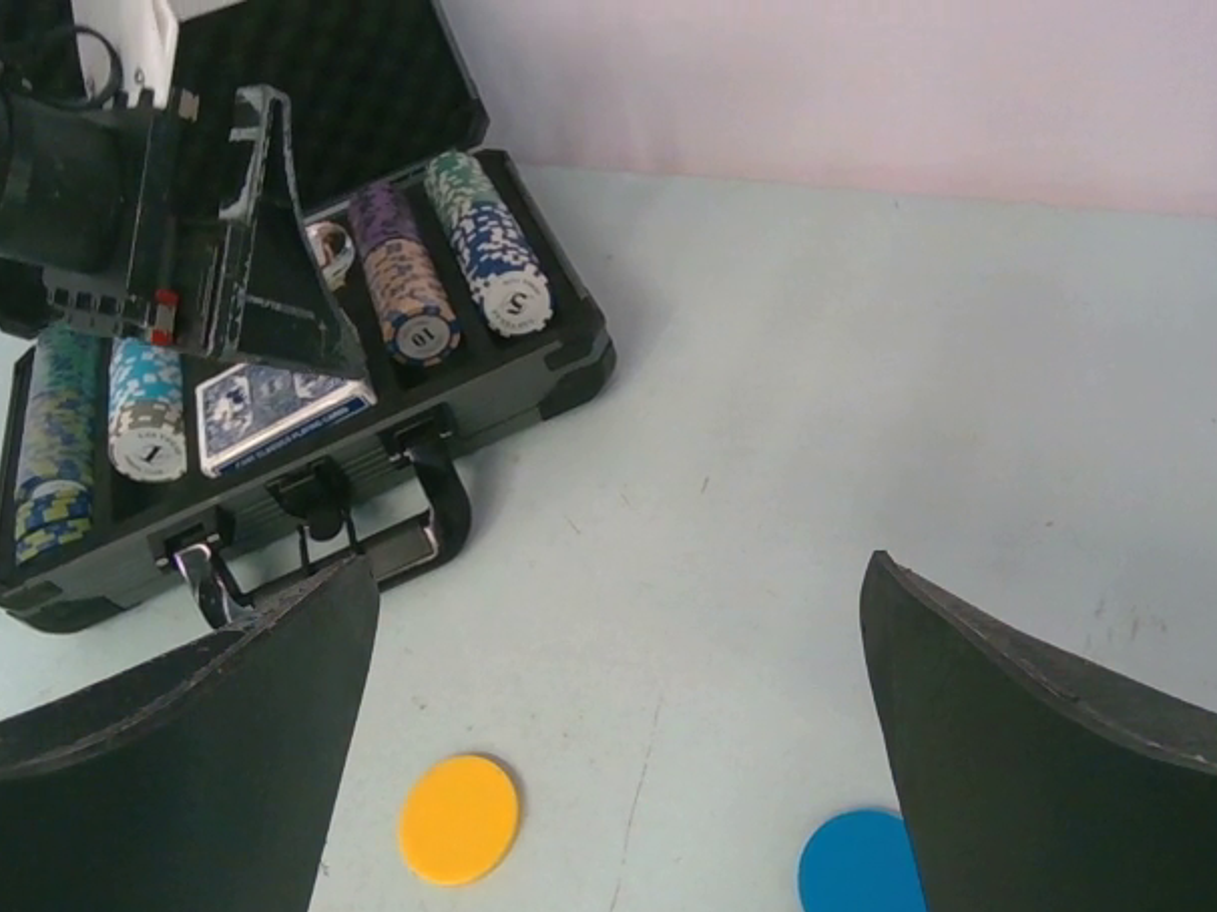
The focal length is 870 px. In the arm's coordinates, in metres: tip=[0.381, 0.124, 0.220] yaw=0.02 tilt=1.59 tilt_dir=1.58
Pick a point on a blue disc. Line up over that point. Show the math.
Blue disc: at (862, 892)
Where the gripper would land: (756, 896)
Offset right in the picture ~ 0.037 m
Offset up in the picture ~ -0.002 m
Picture right, in the arm's axes = (cos(yaw), sin(yaw)) = (cos(0.02), sin(0.02)) = (1.000, 0.020)
Picture up, in the arm's axes = (-sin(yaw), cos(yaw)) = (-0.020, 1.000)
Move = offset right * picture right + offset up * picture up = 0.037 * (1.000, 0.020) + (-0.002) * (-0.020, 1.000) = (0.037, -0.001) m
Goal = tip + move = (0.381, 0.124) + (0.037, -0.001) = (0.418, 0.123) m
Distance to move = sqrt(0.037**2 + (-0.001)**2) = 0.037 m
Already lined up (within 0.02 m)? 0.037 >= 0.02, so no
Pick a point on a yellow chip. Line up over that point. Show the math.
Yellow chip: at (458, 822)
Where the gripper would land: (756, 896)
Offset right in the picture ~ -0.115 m
Offset up in the picture ~ 0.033 m
Picture right, in the arm's axes = (cos(yaw), sin(yaw)) = (cos(0.02), sin(0.02)) = (1.000, 0.020)
Picture up, in the arm's axes = (-sin(yaw), cos(yaw)) = (-0.020, 1.000)
Move = offset right * picture right + offset up * picture up = -0.115 * (1.000, 0.020) + 0.033 * (-0.020, 1.000) = (-0.116, 0.031) m
Goal = tip + move = (0.381, 0.124) + (-0.116, 0.031) = (0.265, 0.155) m
Distance to move = sqrt((-0.116)**2 + 0.031**2) = 0.120 m
Already lined up (within 0.02 m)? 0.120 >= 0.02, so no
